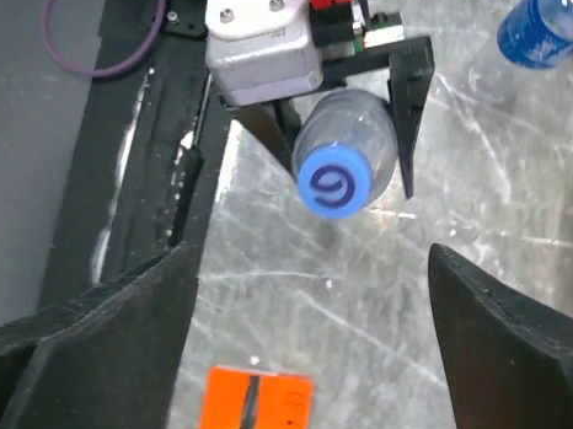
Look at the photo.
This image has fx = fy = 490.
**Is it false that the blue cap at x=336, y=175 is closer to the camera than the bottle at x=562, y=14?**
No.

**If the blue cap at x=336, y=175 drifted to the right in the image and the bottle at x=562, y=14 didn't move, would the two get closer horizontally?**
Yes.

**Would `dist(the blue cap at x=336, y=175) > dist(the bottle at x=562, y=14)` evaluate to true, with dist measured from the camera?**
No.

**Turning the picture 90 degrees clockwise into portrait, which half would hold the bottle at x=562, y=14, the bottom or top?**
Bottom.

